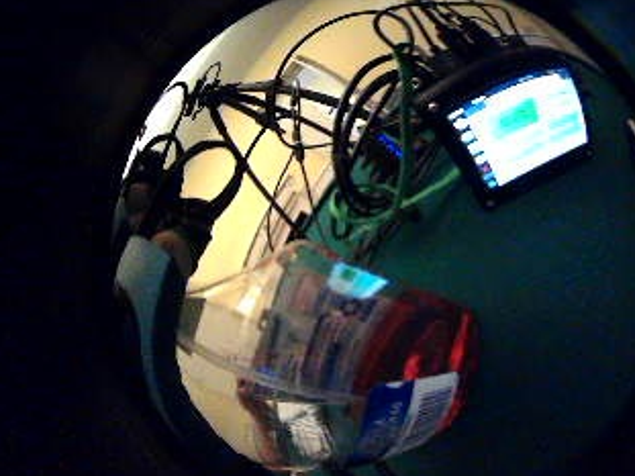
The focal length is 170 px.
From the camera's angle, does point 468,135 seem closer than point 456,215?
Yes

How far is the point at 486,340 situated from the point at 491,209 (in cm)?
10.0

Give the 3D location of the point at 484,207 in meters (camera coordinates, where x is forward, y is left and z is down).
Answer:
(0.079, -0.123, -0.026)

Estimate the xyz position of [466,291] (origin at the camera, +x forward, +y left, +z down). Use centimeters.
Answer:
(7.9, -10.1, 3.9)

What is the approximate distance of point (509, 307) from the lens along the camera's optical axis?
0.143 ft

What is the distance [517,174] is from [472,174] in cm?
3.8

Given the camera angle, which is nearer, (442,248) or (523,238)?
(523,238)

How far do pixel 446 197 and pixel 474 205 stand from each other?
0.042m

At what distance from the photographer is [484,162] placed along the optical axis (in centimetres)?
5.8

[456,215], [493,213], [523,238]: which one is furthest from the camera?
[456,215]

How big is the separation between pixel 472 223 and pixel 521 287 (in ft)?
0.226

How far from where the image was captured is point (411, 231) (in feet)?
0.556

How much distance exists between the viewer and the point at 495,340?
0.044 meters

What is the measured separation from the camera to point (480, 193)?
74 mm

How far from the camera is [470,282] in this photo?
0.078 metres

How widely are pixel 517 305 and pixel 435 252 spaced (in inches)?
3.48

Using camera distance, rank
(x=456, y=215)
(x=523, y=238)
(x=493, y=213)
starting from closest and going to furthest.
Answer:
1. (x=523, y=238)
2. (x=493, y=213)
3. (x=456, y=215)

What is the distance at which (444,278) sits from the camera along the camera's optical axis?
10.4cm

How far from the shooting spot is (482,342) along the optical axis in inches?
2.01

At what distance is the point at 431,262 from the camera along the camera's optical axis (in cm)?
12.3

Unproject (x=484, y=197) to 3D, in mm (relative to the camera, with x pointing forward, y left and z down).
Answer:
(74, -116, -33)
